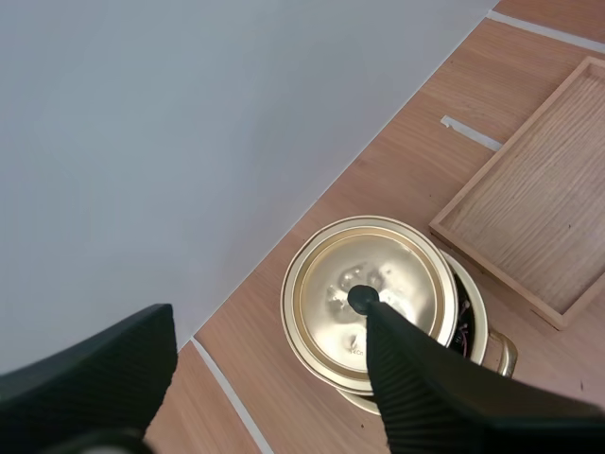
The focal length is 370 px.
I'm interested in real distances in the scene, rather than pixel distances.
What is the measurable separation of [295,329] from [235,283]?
0.542ft

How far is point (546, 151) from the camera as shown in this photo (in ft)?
1.335

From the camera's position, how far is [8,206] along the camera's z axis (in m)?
0.261

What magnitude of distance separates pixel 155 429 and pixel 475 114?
59.2 cm

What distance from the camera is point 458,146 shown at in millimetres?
461

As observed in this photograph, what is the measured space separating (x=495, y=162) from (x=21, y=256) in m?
0.465

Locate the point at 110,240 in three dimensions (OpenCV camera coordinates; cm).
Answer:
(-18.0, 1.8, 33.6)

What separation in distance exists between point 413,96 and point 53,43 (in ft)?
1.399

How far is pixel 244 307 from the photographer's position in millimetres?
505

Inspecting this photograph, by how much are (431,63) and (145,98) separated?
0.385 m

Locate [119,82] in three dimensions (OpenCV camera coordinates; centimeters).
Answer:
(-13.3, -9.9, 26.0)

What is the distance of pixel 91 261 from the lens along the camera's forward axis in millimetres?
336

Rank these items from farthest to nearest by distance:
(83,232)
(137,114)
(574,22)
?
(574,22) > (83,232) > (137,114)

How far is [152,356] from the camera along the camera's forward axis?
0.328ft

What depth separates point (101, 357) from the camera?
0.078m

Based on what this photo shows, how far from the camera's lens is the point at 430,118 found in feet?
1.610

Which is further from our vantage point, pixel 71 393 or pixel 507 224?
pixel 507 224

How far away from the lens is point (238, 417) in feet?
1.487

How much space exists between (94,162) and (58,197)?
0.125 ft

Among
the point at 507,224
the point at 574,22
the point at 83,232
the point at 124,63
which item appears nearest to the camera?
the point at 124,63

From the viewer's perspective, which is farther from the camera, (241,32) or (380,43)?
(380,43)

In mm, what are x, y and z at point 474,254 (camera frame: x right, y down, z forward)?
(176, 35, 387)

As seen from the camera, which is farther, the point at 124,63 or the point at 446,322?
the point at 446,322
